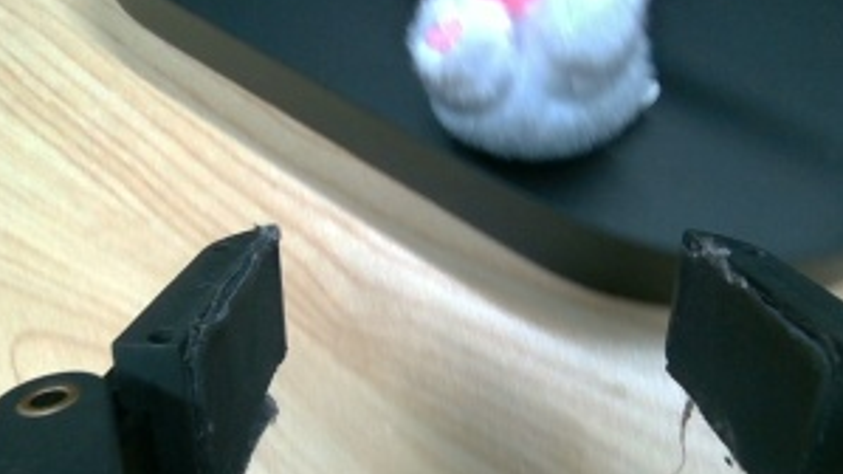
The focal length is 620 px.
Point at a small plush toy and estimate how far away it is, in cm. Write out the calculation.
Location: (525, 29)
Endpoints: (410, 35), (644, 35)
Size in pixels = 644 − 410 = 234 px
Real size ≈ 4.9 cm
Distance = focal length × real size / size in pixels = 620 × 4.9 / 234 = 13.0 cm
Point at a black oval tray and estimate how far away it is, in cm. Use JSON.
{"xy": [838, 117], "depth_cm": 16.4}
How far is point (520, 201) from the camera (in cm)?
13.2
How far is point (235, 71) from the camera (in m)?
0.179
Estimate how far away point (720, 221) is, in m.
0.155
